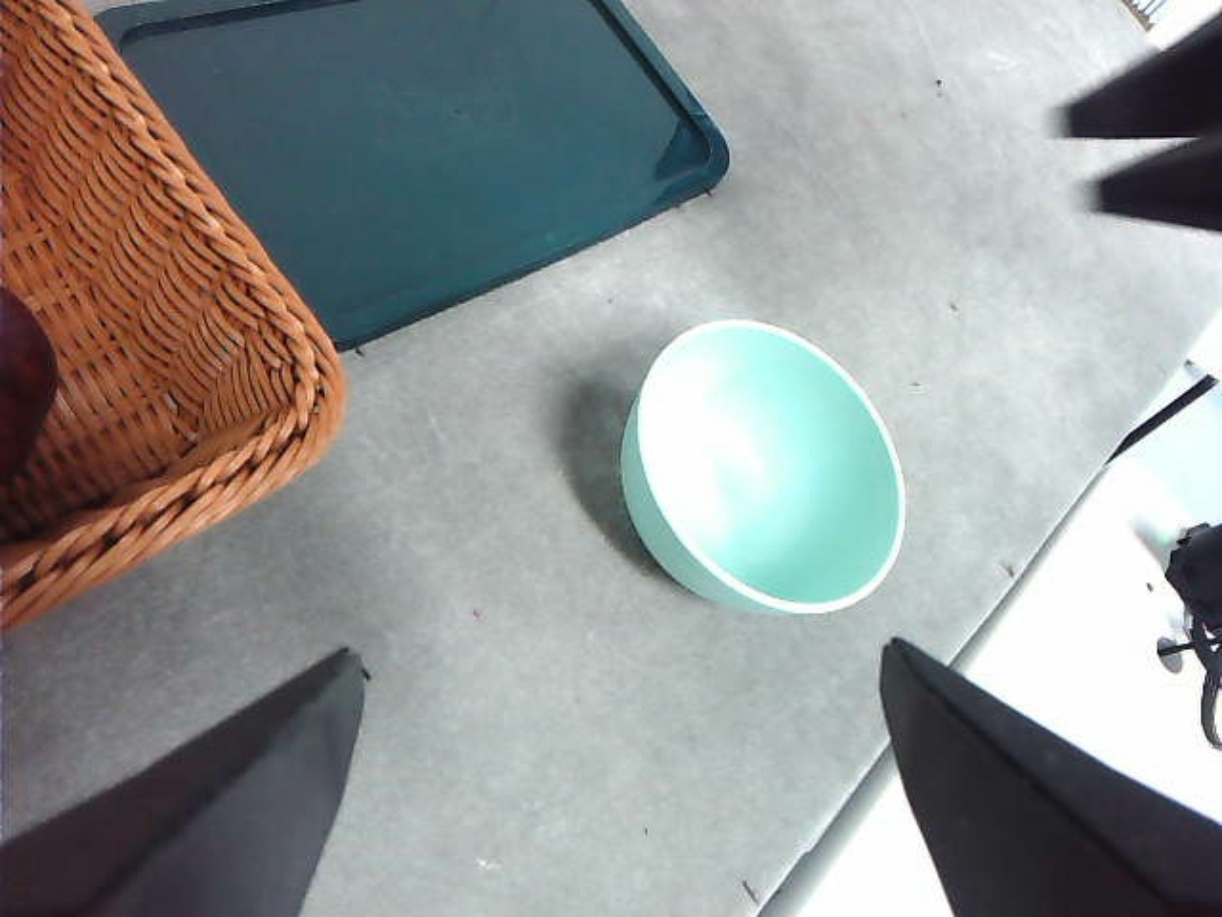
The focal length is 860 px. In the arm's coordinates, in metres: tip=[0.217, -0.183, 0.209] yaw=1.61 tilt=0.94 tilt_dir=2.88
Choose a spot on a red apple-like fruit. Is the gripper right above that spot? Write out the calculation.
Red apple-like fruit: at (27, 358)
Where the gripper would land: (404, 834)
Gap right in the picture ≈ -0.121 m
Gap up in the picture ≈ 0.099 m
Picture right, in the arm's axes = (cos(yaw), sin(yaw)) = (cos(1.61), sin(1.61)) = (-0.039, 0.999)
Picture up, in the arm's axes = (-sin(yaw), cos(yaw)) = (-0.999, -0.039)
Move = gap right × picture right + gap up × picture up = -0.121 × (-0.039, 0.999) + 0.099 × (-0.999, -0.039) = (-0.094, -0.125) m
Goal = tip + move = (0.217, -0.183) + (-0.094, -0.125) = (0.123, -0.308) m
Length of the move = √((-0.094)² + (-0.125)²) = 0.156 m
Lined up (within 0.02 m)? 0.156 ≥ 0.02, so no
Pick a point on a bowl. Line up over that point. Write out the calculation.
Bowl: at (760, 476)
Where the gripper would land: (404, 834)
Gap right in the picture ≈ 0.143 m
Gap up in the picture ≈ 0.158 m
Picture right, in the arm's axes = (cos(yaw), sin(yaw)) = (cos(1.61), sin(1.61)) = (-0.039, 0.999)
Picture up, in the arm's axes = (-sin(yaw), cos(yaw)) = (-0.999, -0.039)
Move = gap right × picture right + gap up × picture up = 0.143 × (-0.039, 0.999) + 0.158 × (-0.999, -0.039) = (-0.163, 0.137) m
Goal = tip + move = (0.217, -0.183) + (-0.163, 0.137) = (0.054, -0.046) m
Length of the move = √((-0.163)² + 0.137²) = 0.213 m
Lined up before moving (within 0.02 m)? 0.213 ≥ 0.02, so no
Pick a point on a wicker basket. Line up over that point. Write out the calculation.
Wicker basket: at (201, 381)
Where the gripper would land: (404, 834)
Gap right in the picture ≈ -0.086 m
Gap up in the picture ≈ 0.125 m
Picture right, in the arm's axes = (cos(yaw), sin(yaw)) = (cos(1.61), sin(1.61)) = (-0.039, 0.999)
Picture up, in the arm's axes = (-sin(yaw), cos(yaw)) = (-0.999, -0.039)
Move = gap right × picture right + gap up × picture up = -0.086 × (-0.039, 0.999) + 0.125 × (-0.999, -0.039) = (-0.122, -0.091) m
Goal = tip + move = (0.217, -0.183) + (-0.122, -0.091) = (0.095, -0.274) m
Length of the move = √((-0.122)² + (-0.091)²) = 0.152 m
Lined up before moving (within 0.02 m)? 0.152 ≥ 0.02, so no
